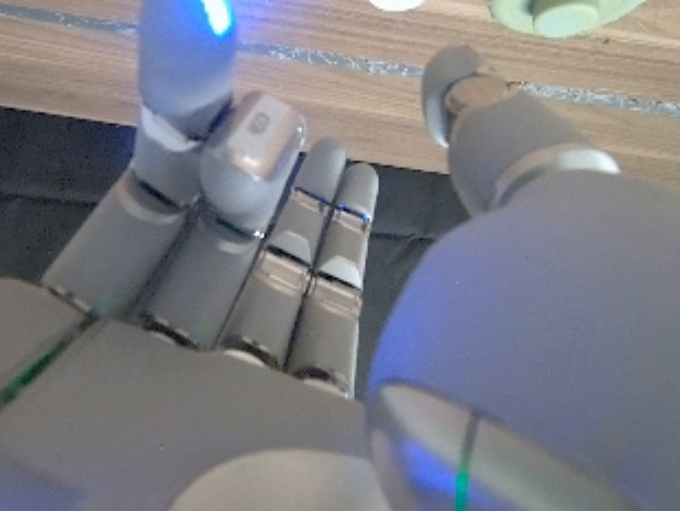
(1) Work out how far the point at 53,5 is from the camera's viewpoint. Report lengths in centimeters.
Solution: 27.7cm
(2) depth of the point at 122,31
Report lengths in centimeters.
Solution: 30.3cm
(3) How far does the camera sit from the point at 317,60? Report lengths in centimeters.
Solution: 32.6cm
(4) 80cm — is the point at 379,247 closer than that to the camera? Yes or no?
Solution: yes
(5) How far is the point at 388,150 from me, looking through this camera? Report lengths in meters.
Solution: 0.528m
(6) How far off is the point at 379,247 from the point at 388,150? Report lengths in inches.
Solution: 4.9in
